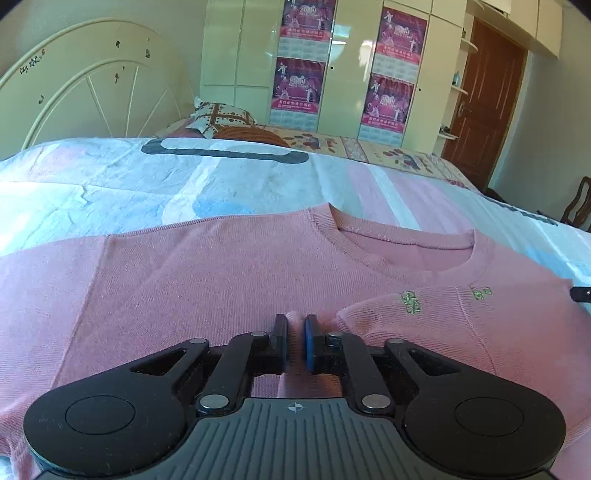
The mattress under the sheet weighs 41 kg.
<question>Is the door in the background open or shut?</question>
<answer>The door looks shut.</answer>
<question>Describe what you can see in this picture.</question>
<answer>A black gripper is over a pink sweater spread on a bed with a light patterned sheet, with a curved headboard, cream cupboards and a door in the background.</answer>
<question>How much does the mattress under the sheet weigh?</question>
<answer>The mattress weighs 41 kg.</answer>
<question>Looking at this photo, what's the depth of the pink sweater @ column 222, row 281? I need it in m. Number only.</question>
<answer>0.17</answer>
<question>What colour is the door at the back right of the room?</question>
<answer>Brown</answer>
